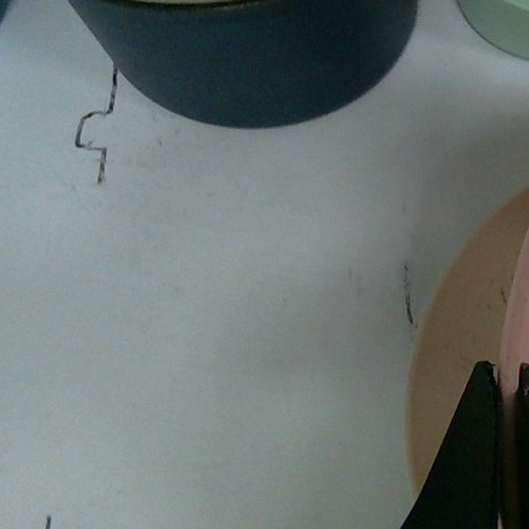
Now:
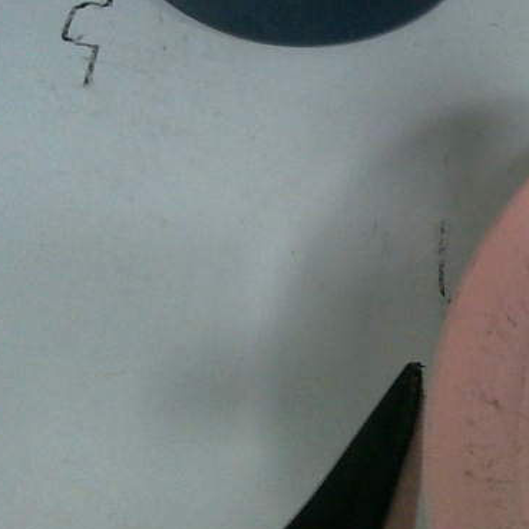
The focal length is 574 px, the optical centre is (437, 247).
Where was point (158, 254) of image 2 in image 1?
[175, 316]
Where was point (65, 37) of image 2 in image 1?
[78, 145]
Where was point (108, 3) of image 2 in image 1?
[110, 111]
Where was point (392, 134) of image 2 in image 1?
[357, 192]
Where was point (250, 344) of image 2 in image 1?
[257, 381]
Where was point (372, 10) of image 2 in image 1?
[328, 92]
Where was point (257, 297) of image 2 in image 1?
[259, 342]
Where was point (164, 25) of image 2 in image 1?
[158, 123]
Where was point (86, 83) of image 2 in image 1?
[100, 181]
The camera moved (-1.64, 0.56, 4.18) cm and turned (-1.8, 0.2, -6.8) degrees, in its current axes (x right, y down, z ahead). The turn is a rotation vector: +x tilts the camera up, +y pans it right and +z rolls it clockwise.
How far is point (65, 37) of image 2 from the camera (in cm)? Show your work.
Match in image 1: (78, 145)
Lens distortion: too large to triangulate
Depth: about 21.8 cm
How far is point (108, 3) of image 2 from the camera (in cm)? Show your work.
Match in image 1: (110, 111)
Lens distortion: small
Corrected for the turn = (110, 111) rotated by (1.8, -0.2, 6.8) degrees = (124, 53)
Parallax in y = 53 - 3 = 50 px
Pixels from centre = 53 - 247 = -194 px
Depth = (focal length * move down - pixels from centre * move ahead) / parallax = (574 * 0.56 - (-194) * 4.18) / 50 = (321.44 - (-810.92)) / 50 = 1132.36 / 50 = 22.6 cm
